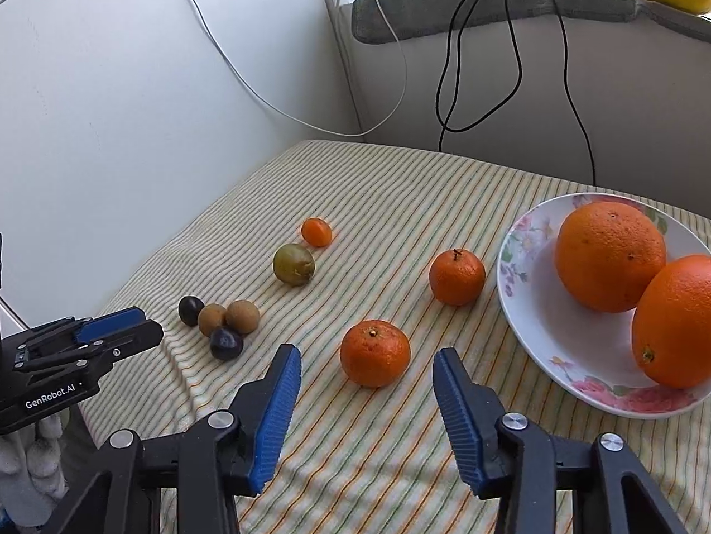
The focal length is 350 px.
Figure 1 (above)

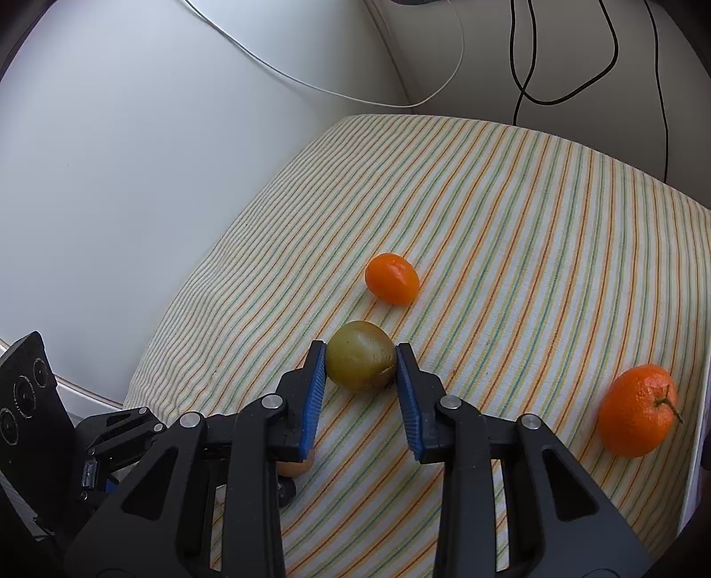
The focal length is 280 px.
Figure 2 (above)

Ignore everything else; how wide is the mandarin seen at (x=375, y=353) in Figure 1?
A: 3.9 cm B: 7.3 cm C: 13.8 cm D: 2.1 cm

A

